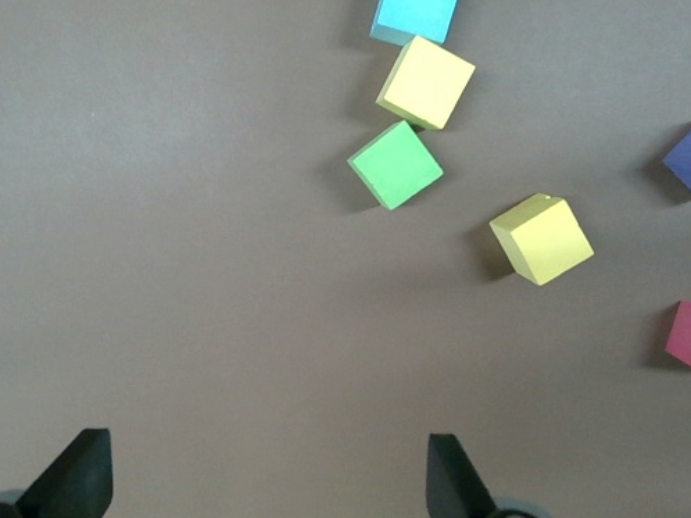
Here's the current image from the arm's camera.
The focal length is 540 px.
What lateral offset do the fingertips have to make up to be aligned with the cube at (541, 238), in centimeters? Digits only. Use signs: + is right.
23.3
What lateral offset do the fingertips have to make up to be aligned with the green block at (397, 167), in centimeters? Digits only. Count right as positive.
9.5
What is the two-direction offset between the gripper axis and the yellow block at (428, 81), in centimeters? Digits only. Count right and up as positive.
(11.9, 18.9)
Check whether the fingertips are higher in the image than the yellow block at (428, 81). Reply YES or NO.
NO
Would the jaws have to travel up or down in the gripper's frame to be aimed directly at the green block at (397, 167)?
up
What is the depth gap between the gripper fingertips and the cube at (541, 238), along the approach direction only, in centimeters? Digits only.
34.6
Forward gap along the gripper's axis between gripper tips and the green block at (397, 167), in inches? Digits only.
13.3
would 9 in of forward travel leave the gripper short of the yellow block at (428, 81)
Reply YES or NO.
YES
